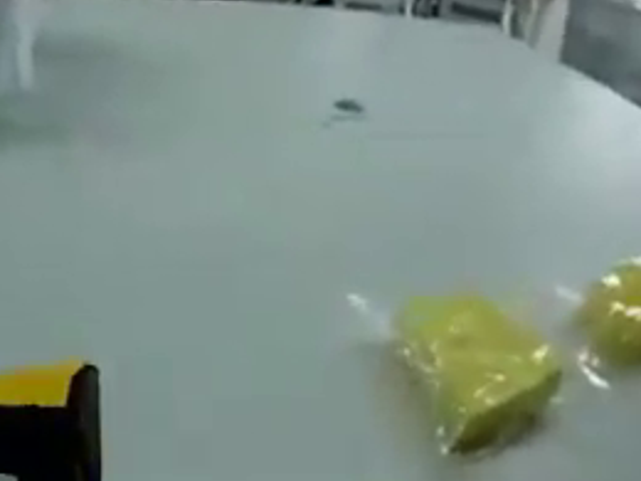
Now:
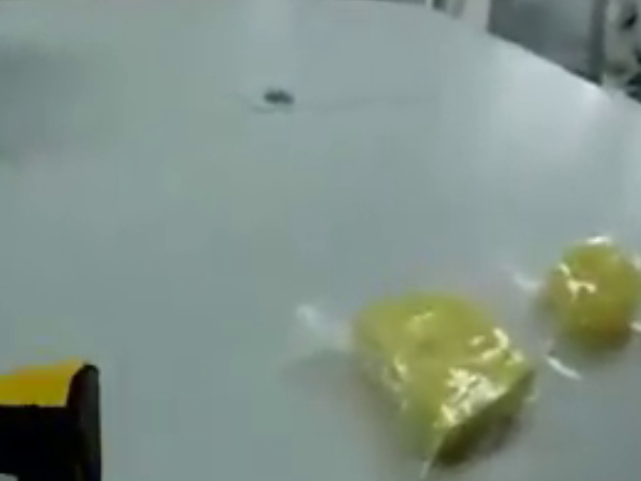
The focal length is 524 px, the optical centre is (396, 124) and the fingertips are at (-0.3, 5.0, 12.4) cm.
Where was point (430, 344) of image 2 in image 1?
[463, 339]
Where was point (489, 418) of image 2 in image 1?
[511, 412]
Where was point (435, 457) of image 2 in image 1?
[456, 446]
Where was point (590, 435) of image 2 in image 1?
[612, 439]
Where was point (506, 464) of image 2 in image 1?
[527, 460]
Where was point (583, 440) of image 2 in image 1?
[604, 443]
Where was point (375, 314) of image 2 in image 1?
[415, 308]
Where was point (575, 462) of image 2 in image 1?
[595, 468]
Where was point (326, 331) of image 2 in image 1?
[370, 324]
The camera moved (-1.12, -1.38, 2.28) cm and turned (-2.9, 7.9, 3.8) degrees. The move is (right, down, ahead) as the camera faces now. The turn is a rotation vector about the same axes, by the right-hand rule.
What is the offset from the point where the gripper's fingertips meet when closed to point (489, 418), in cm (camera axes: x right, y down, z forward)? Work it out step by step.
Match in image 1: (511, 412)
Lens distortion: large, but it has little effect on this depth
Corrected for the turn = (511, 412) rotated by (2.9, -7.9, -3.8) degrees = (452, 367)
Shift in y = 367 - 418 = -51 px
Pixels from centre = 367 - 124 = 243 px
Depth = (focal length * move down - pixels from centre * move ahead) / shift = (524 * (-1.38) - 243 * 2.28) / (-51) = (-723.12 - 554.04) / (-51) = -1277.16 / (-51) = 25.0 cm
Right of the camera: about 5.1 cm
Down from the camera: about 16.0 cm
From the fingertips = (right, down, depth) - fingertips = (5.1, 16.0, 25.0) - (-0.3, 5.0, 12.4) = (5.4, 11.0, 12.6) cm
Is that point where the fingertips would close? no
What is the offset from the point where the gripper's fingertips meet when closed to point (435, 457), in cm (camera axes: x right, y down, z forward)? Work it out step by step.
Match in image 1: (456, 446)
Lens distortion: too large to triangulate
Depth by eye: about 23.1 cm
Right of the camera: about 2.0 cm
Down from the camera: about 17.3 cm
From the fingertips = (right, down, depth) - fingertips = (2.0, 17.3, 23.1) - (-0.3, 5.0, 12.4) = (2.3, 12.3, 10.7) cm
Is that point where the fingertips would close? no
